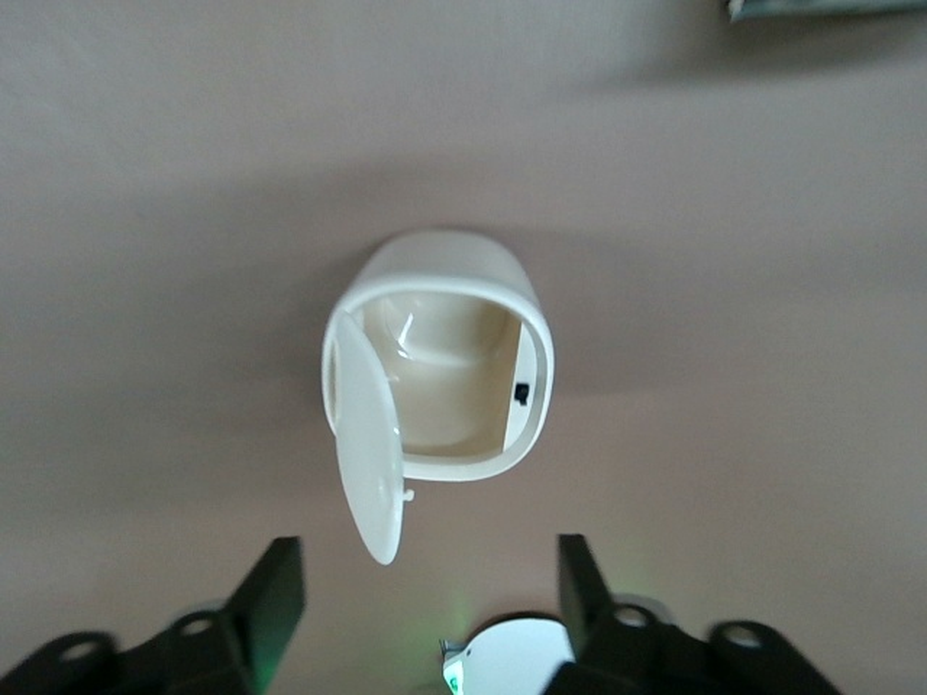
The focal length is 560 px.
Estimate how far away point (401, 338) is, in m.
0.44
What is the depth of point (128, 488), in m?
0.53
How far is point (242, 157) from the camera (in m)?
0.40
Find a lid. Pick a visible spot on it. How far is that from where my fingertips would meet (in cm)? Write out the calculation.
Where the fingertips would meet: at (435, 540), depth ≈ 15.5 cm
Lid: at (365, 409), depth ≈ 30.8 cm
Forward = object depth − fingertip depth = 30.8 − 15.5 = 15.3 cm
Right of the fingertips ≈ -4.8 cm
Down from the fingertips ≈ -2.0 cm
Distance = √(forward² + right² + down²) = √(15.3² + (-4.8)² + (-2.0)²) = 16.2 cm
